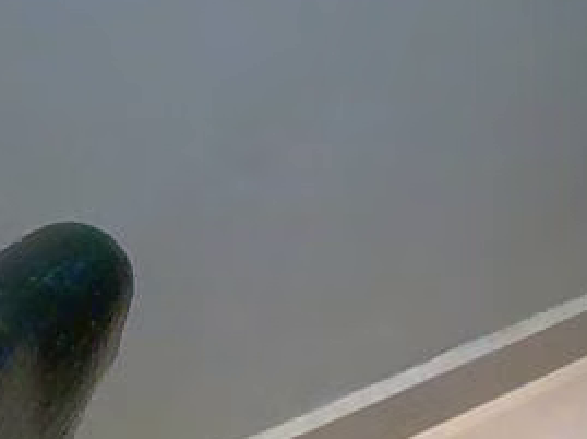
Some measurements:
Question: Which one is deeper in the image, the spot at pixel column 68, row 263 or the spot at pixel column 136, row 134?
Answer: spot at pixel column 136, row 134

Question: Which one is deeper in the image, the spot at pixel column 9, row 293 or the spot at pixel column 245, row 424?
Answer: spot at pixel column 245, row 424

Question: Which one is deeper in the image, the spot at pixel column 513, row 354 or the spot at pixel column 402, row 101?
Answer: spot at pixel column 513, row 354

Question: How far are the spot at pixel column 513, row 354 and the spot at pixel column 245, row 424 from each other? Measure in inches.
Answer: 12

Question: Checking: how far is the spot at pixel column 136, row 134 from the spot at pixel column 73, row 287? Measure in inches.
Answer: 20

